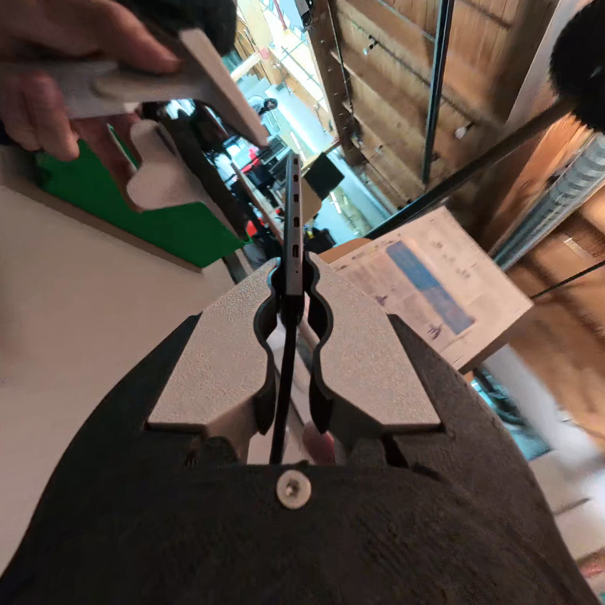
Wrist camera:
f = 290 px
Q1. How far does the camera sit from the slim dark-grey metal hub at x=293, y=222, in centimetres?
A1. Approx. 14 centimetres

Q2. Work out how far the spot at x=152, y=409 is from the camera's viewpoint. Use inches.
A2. Approx. 3 inches

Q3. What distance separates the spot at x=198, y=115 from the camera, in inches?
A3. Approx. 122 inches

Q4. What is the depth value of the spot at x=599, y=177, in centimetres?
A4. Approx. 200 centimetres

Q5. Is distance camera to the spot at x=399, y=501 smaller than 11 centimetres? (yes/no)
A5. Yes

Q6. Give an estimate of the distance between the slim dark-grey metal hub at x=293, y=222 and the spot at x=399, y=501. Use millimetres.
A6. Approx. 118 millimetres

